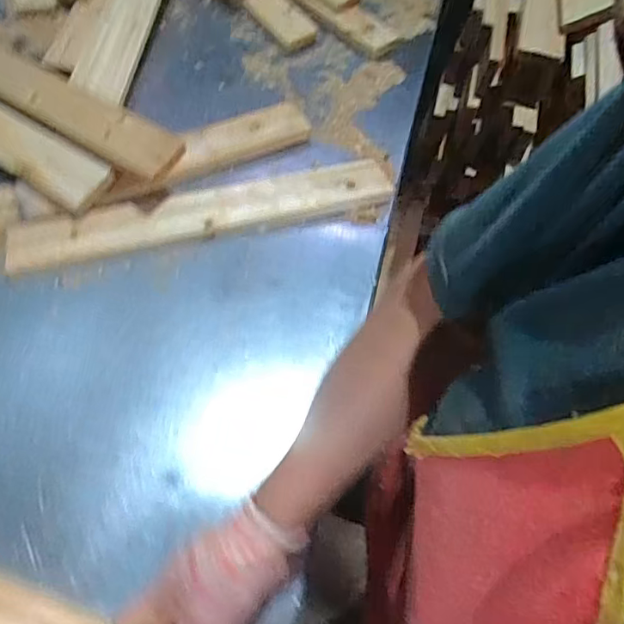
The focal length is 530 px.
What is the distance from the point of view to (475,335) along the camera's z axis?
36.0 cm

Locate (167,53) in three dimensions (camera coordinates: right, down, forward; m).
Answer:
(-0.264, -0.458, 0.952)

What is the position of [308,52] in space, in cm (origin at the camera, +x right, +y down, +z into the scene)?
(-1.4, -46.4, 99.3)

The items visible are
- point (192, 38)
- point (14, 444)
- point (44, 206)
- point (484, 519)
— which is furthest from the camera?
point (192, 38)

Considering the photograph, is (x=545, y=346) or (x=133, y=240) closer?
(x=545, y=346)

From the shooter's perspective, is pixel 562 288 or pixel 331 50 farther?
pixel 331 50

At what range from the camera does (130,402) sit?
585 mm

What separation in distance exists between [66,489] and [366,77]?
0.83 m

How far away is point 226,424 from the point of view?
59.8 centimetres

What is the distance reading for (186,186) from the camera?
74.4 centimetres

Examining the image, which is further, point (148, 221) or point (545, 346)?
point (148, 221)

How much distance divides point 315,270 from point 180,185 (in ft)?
0.75

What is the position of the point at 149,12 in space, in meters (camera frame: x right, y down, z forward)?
(-0.283, -0.512, 0.917)

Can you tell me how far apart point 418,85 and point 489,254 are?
78.2 cm

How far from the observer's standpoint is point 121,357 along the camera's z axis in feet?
2.02

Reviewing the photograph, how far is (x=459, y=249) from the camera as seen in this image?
1.090 ft

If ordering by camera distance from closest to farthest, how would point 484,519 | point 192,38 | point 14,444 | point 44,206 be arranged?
1. point 484,519
2. point 14,444
3. point 44,206
4. point 192,38

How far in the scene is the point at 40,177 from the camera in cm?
69.2

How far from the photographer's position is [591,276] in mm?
224

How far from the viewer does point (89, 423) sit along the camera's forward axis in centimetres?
56.2

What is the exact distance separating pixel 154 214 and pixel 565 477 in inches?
24.37

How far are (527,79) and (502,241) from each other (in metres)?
0.81

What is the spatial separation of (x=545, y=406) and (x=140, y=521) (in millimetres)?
442
